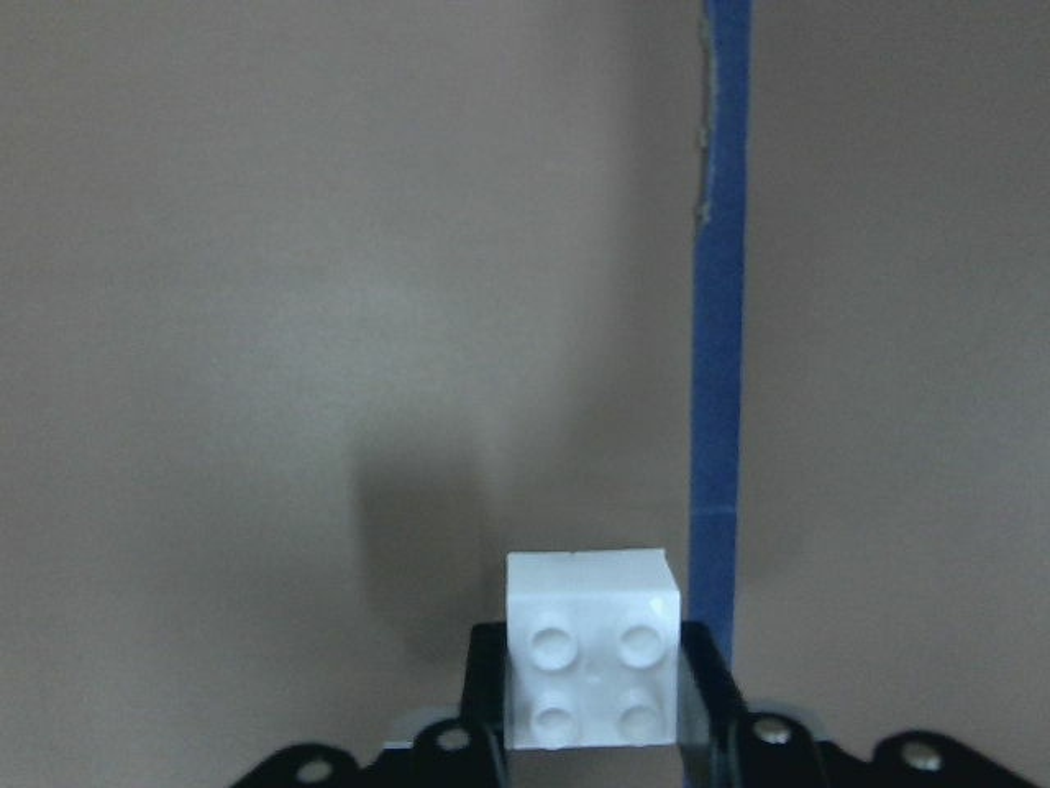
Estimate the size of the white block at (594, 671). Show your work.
True span ≈ 3.6 cm
Endpoints: (593, 552), (595, 746)
Apparent span = √((595 - 593)² + (746 - 552)²) = 194 px
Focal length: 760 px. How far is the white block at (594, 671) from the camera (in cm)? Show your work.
Distance from the camera = focal length × true span / apparent span = 760 × 3.6 / 194 = 14.1 cm
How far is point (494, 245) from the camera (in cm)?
14.8
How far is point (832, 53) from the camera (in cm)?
14.3
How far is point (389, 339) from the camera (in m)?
0.15
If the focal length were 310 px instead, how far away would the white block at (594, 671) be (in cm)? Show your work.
Distance from the camera = focal length × true span / apparent span = 310 × 3.6 / 194 = 5.8 cm
